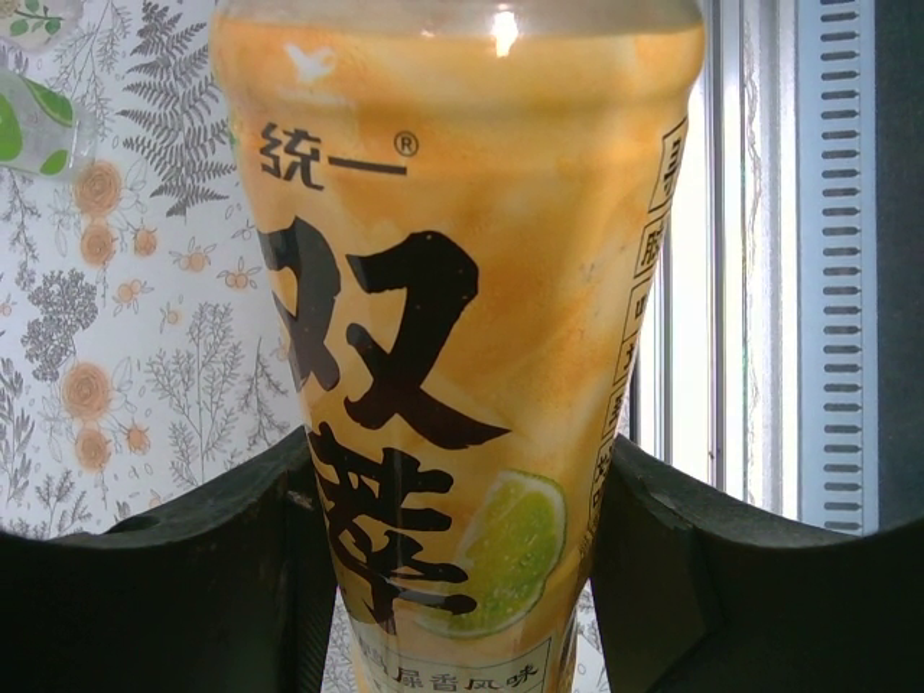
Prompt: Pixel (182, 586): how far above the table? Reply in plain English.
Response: Its height is 11.6 inches.

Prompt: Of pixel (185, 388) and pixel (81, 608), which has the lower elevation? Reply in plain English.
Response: Pixel (185, 388) is lower.

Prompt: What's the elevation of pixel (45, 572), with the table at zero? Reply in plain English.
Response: It's 12.3 inches up.

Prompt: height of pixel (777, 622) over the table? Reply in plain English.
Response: It's 11.4 inches up.

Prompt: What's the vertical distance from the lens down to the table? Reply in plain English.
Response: It's 13.8 inches up.

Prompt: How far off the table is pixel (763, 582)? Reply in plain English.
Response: It's 11.3 inches up.

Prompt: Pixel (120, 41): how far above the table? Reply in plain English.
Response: It's 0.0 inches up.

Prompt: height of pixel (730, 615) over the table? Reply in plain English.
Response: It's 11.1 inches up.

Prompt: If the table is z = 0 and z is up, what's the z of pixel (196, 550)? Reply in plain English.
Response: It's 11.5 inches up.

